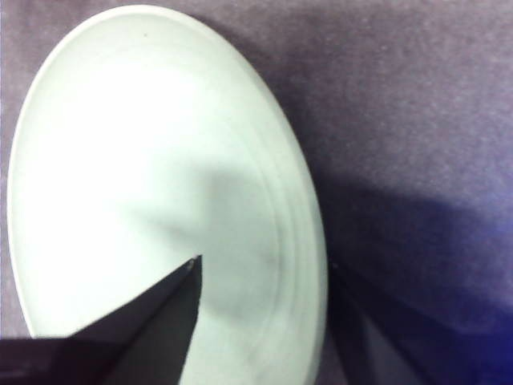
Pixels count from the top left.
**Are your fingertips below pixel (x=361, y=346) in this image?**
No.

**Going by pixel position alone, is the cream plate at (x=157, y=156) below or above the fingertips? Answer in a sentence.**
The cream plate at (x=157, y=156) appears above the fingertips in the photo.

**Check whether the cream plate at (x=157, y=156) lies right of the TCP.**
no

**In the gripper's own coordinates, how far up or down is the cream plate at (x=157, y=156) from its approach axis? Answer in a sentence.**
The cream plate at (x=157, y=156) is 0.027 m up.

